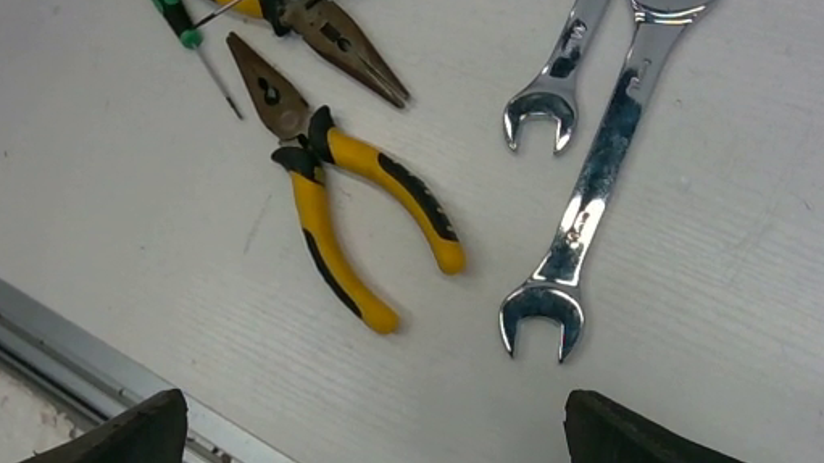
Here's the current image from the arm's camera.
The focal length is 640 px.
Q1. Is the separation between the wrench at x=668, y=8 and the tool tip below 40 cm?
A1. yes

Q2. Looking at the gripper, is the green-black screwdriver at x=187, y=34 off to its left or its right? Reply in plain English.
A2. Looks like left.

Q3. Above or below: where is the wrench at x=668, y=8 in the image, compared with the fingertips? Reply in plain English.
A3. The wrench at x=668, y=8 appears above the fingertips in the image.

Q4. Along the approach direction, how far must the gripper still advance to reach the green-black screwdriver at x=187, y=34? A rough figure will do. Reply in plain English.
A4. 22 cm from the fingertips.

